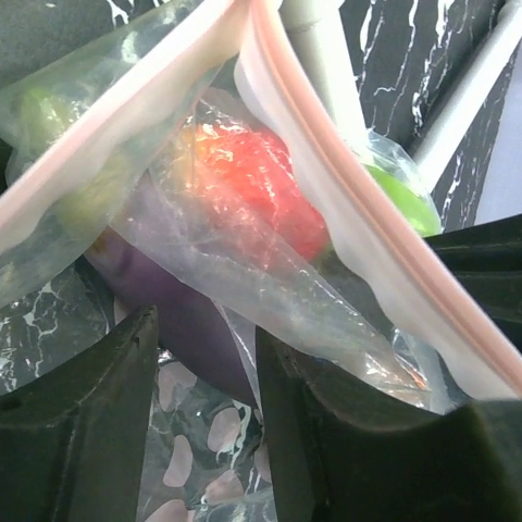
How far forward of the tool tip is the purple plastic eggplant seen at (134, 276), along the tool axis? 1.8 cm.
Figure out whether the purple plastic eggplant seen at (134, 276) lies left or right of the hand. Left.
